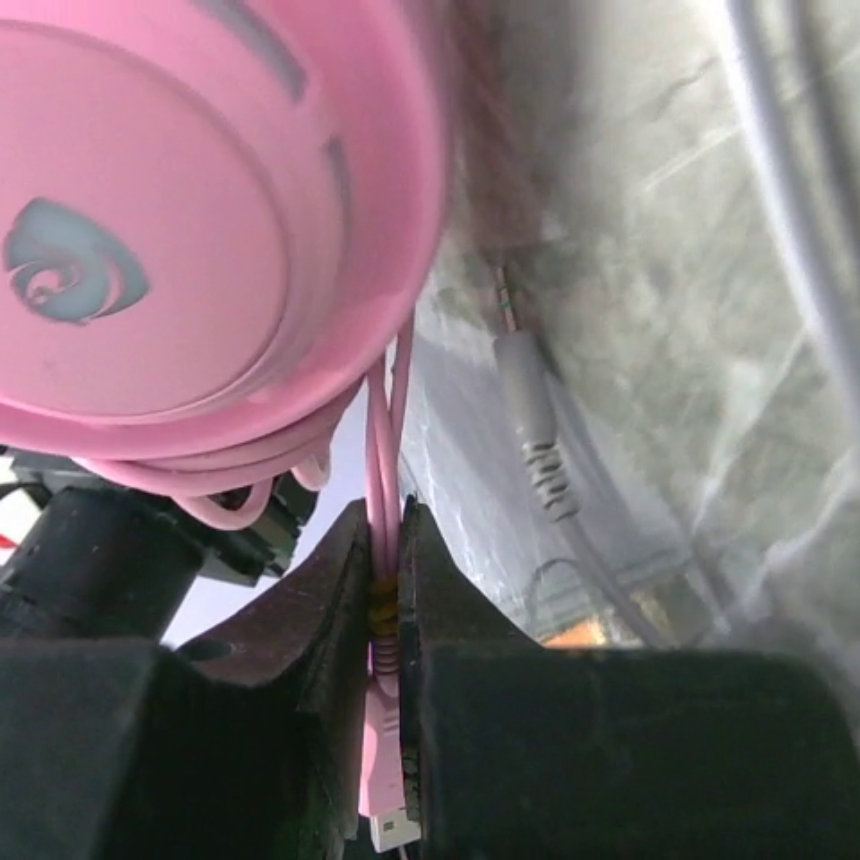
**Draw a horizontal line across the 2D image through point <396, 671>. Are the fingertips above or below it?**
above

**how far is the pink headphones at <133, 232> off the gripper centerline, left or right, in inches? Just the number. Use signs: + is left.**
1.0

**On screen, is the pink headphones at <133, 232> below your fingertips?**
no

